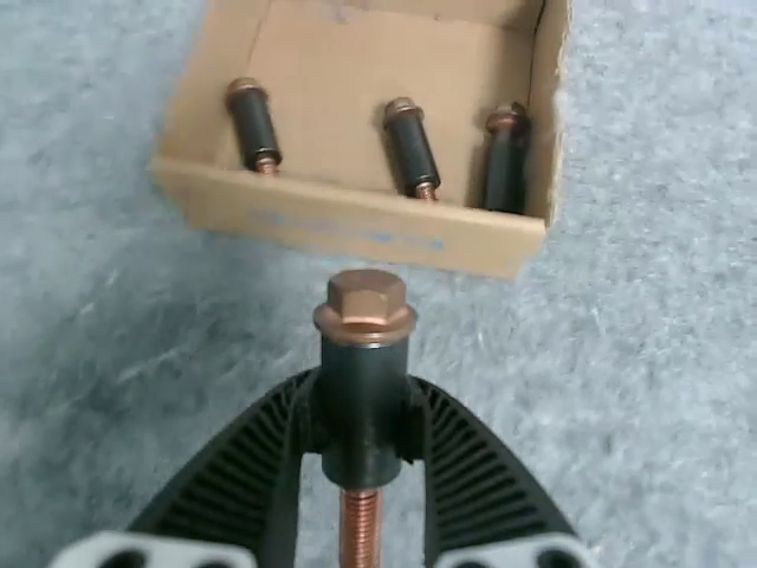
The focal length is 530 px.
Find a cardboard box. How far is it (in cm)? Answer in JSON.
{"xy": [329, 62], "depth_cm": 28.6}
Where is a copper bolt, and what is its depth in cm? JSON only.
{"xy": [361, 505], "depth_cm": 12.1}
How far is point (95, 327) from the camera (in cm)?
23.0
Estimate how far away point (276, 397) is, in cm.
11.3
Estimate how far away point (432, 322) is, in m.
0.23
